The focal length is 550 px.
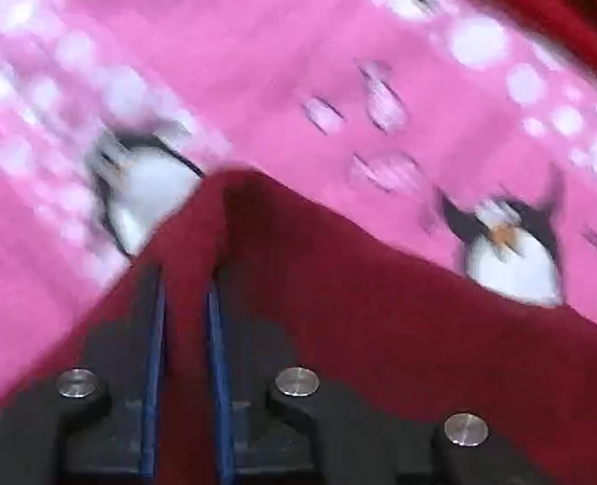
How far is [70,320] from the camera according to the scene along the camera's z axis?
164mm

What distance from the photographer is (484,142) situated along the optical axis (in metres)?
0.161

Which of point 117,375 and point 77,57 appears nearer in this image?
point 117,375

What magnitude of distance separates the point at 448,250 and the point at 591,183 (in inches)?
2.21

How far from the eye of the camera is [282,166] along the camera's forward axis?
160 millimetres

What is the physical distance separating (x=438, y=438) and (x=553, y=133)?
124 mm

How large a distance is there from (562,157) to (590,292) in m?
0.044

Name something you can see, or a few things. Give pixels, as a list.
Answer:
- garment [408, 340]

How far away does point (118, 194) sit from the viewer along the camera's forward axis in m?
0.172

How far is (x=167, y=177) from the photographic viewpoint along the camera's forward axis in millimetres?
166

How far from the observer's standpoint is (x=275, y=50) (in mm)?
170

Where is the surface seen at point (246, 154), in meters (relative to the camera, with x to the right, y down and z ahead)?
(-0.016, -0.026, 0.161)

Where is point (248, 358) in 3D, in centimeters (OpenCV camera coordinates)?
(-0.8, 1.9, 8.9)

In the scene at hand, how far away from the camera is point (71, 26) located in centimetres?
18.5

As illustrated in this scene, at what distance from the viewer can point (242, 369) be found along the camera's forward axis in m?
0.087

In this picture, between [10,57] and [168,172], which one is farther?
[10,57]

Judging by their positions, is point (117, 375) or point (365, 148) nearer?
point (117, 375)
